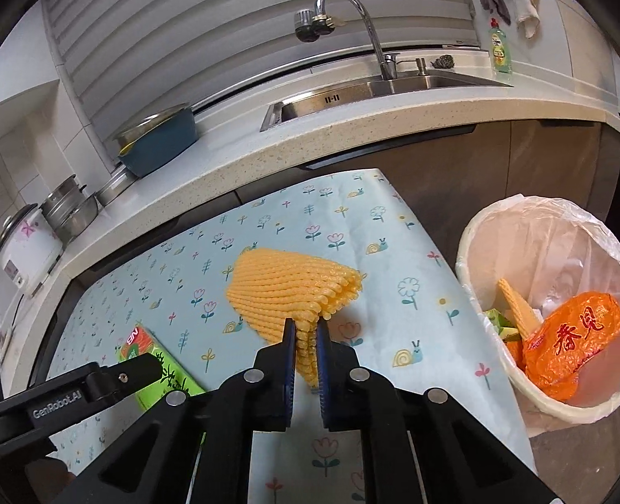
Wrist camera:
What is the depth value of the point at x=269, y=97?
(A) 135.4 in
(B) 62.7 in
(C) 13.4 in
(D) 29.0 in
(D)
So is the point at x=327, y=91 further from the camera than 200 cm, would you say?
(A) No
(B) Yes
(A)
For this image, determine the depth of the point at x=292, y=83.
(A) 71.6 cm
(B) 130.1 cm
(A)
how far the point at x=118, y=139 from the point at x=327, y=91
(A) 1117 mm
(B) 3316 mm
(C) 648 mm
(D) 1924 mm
(C)
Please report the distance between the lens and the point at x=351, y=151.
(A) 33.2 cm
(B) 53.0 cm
(A)
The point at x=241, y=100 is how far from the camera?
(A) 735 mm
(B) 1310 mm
(A)
